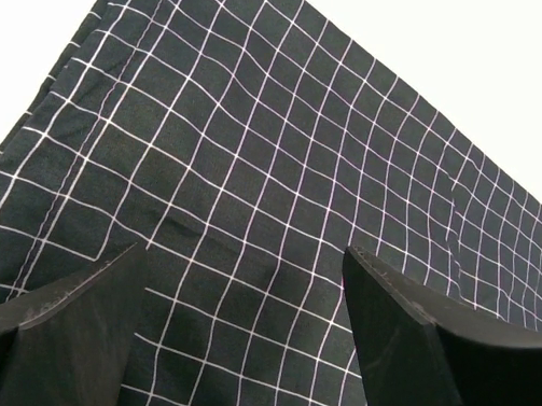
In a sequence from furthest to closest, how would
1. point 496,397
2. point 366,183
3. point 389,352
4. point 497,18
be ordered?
1. point 497,18
2. point 366,183
3. point 389,352
4. point 496,397

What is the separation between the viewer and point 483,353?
2.40 inches

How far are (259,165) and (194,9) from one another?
2.79 inches

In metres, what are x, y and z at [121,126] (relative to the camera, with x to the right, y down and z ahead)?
(-0.053, -0.027, 0.147)

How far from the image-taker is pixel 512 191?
289 mm

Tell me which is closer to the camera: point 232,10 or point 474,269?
point 232,10

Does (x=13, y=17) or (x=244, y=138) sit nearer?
(x=13, y=17)

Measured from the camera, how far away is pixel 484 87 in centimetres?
31.0

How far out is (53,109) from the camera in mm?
134

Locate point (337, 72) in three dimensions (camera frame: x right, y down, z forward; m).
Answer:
(0.034, -0.067, 0.216)

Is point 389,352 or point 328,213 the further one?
point 328,213

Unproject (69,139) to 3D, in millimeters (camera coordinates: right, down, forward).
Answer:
(-66, -21, 135)

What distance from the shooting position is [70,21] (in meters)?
0.146

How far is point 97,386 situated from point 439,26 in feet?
0.983

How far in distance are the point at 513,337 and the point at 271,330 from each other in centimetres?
10.5

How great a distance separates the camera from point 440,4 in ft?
0.986

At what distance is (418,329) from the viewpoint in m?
0.084

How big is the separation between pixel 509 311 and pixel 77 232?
251 mm

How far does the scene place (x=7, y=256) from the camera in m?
0.119

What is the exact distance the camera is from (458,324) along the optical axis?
0.260ft

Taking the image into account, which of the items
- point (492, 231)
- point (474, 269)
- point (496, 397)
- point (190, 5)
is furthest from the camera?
point (492, 231)

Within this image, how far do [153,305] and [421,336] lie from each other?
3.57 inches
